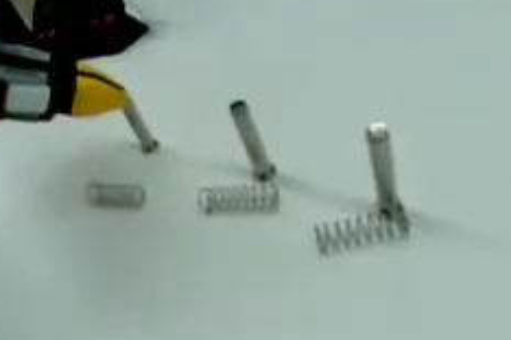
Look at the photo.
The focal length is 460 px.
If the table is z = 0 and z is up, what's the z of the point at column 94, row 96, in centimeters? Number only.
7.4
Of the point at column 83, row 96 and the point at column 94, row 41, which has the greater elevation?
point at column 83, row 96
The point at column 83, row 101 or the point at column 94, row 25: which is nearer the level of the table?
point at column 94, row 25
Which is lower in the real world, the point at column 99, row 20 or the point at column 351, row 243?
point at column 351, row 243
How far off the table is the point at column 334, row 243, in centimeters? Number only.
0.0
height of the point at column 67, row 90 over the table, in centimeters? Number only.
8.9
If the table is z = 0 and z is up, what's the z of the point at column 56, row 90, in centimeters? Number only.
9.4
